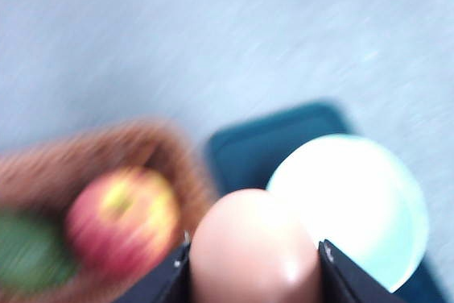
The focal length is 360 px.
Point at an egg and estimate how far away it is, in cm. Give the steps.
Location: (257, 298)
Opposite edges: (190, 273), (319, 273)
Span in the image = 319 - 190 = 129 px
True span ≈ 3.9 cm
Distance = focal length · true span / span in the image = 360 · 3.9 / 129 = 10.9 cm
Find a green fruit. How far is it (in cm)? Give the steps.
Location: (33, 262)
Opposite edges: (33, 216), (33, 292)
Span in the image = 292 - 216 = 76 px
True span ≈ 5.2 cm
Distance = focal length · true span / span in the image = 360 · 5.2 / 76 = 24.6 cm
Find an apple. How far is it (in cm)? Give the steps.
Location: (122, 219)
Opposite edges: (80, 258), (170, 186)
Span in the image = √((170 - 80)² + (258 - 186)²) = 115 px
True span ≈ 8.5 cm
Distance = focal length · true span / span in the image = 360 · 8.5 / 115 = 26.6 cm
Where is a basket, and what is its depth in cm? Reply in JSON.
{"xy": [42, 179], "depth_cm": 28.3}
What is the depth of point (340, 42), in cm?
47.5
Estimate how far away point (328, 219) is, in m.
0.355
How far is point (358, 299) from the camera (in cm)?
8.9
